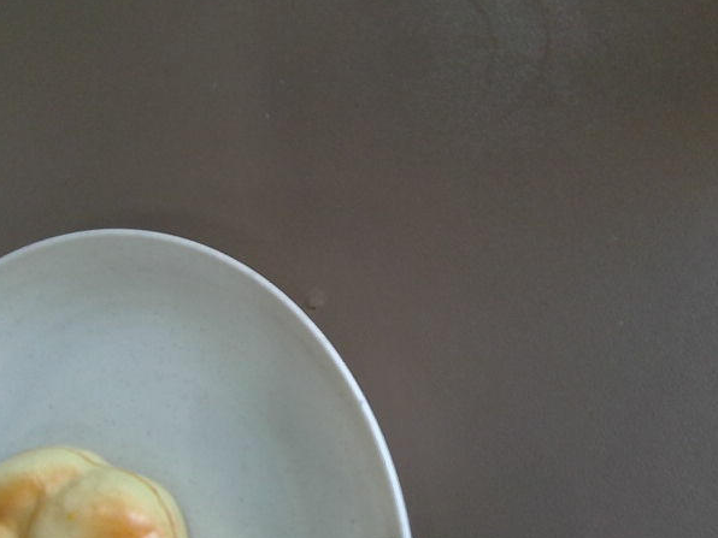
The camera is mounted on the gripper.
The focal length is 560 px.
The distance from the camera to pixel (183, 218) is 8 inches.
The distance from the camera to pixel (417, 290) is 7 inches.
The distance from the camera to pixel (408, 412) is 7 inches.
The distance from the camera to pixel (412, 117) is 7 inches.
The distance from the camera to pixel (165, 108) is 8 inches.
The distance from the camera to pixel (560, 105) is 7 inches.
